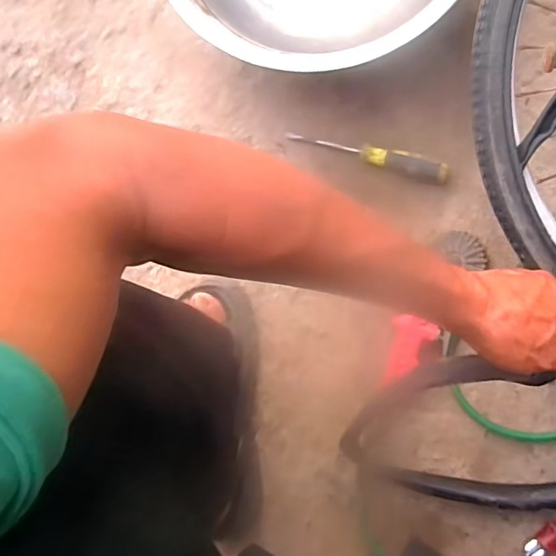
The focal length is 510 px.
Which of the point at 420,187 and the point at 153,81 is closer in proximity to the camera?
the point at 420,187

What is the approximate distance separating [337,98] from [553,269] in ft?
1.065

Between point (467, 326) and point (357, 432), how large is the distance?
0.307 meters

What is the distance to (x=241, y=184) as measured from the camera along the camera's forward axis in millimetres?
277

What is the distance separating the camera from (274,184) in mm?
284

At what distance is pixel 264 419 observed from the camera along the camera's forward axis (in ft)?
2.127

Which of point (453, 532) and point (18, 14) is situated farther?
point (18, 14)

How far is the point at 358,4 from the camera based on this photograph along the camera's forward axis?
0.566 metres

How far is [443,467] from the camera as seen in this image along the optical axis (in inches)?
22.56

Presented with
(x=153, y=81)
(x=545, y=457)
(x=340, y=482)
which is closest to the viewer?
(x=545, y=457)

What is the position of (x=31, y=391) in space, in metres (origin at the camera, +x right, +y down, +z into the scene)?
(-0.074, 0.034, 0.186)

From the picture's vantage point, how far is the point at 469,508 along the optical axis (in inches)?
22.01

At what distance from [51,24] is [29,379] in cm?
70.6

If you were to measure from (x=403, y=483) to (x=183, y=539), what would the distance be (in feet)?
0.825

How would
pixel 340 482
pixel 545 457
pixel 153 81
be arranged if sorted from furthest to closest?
pixel 153 81 → pixel 340 482 → pixel 545 457

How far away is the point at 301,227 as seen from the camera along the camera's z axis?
29.1cm

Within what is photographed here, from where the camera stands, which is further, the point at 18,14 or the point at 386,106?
the point at 18,14

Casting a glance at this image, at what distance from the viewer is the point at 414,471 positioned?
22.92 inches

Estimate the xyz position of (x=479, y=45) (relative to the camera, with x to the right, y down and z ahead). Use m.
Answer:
(0.177, -0.204, 0.407)

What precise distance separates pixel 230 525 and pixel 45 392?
51.4 cm

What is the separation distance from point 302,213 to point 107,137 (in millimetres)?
103

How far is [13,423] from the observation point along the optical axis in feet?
0.600

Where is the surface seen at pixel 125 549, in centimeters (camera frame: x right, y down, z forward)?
(-10.5, 19.8, 43.3)
